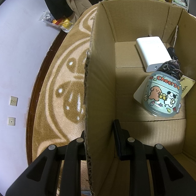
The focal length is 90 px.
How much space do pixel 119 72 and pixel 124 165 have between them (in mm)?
170

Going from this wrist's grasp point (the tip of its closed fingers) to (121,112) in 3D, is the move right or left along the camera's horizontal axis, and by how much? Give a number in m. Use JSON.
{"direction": "right", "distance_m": 0.029}

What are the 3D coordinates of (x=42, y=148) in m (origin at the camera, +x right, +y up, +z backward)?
(-0.169, -0.149, -0.213)

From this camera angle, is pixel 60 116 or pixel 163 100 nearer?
pixel 163 100

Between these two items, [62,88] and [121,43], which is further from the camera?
[62,88]

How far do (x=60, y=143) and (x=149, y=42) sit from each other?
0.954 ft

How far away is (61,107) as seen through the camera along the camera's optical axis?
0.213 metres

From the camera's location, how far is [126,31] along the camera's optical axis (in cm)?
14.5

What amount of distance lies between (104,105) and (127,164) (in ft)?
0.400

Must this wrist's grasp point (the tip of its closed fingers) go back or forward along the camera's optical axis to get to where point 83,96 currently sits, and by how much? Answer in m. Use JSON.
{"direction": "forward", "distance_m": 0.067}

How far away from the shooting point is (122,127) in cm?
14.6

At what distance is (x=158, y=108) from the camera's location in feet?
0.311

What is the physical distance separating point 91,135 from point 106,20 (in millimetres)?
155

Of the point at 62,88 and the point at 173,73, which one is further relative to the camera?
the point at 62,88

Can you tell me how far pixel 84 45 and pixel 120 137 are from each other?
0.243 metres

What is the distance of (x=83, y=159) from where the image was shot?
66mm

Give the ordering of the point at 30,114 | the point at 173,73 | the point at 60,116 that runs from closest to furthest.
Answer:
the point at 173,73, the point at 60,116, the point at 30,114

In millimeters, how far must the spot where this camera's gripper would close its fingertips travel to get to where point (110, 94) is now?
42

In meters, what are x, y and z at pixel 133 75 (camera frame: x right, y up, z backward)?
(0.062, 0.040, -0.155)

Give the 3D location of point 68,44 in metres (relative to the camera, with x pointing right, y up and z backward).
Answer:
(-0.101, 0.177, -0.259)

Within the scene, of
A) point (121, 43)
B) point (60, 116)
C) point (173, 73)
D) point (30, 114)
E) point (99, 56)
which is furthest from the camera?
point (30, 114)

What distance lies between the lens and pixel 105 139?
90mm

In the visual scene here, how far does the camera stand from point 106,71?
0.339 ft

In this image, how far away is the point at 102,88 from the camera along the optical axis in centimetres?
8.9

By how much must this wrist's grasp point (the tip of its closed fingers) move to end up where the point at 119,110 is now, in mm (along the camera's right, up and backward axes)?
(27, 14, -23)

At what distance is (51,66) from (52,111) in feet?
0.486

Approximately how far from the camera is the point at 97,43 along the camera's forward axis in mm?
75
